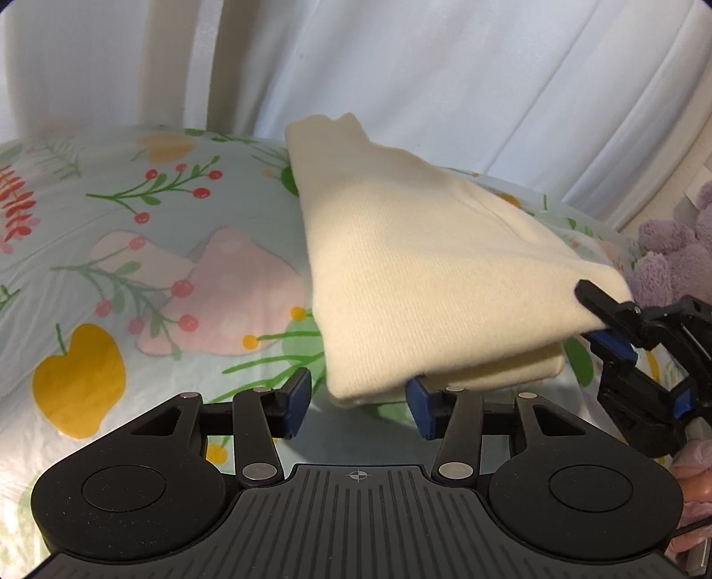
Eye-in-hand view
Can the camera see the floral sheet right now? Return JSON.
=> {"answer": true}
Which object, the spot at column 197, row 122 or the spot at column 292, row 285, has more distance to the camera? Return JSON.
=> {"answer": "spot at column 197, row 122"}
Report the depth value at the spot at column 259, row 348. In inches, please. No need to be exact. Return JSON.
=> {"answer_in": 7}
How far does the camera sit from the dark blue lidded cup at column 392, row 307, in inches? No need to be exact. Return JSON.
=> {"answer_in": null}
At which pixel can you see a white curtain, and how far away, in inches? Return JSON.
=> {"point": [445, 89], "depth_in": 13}
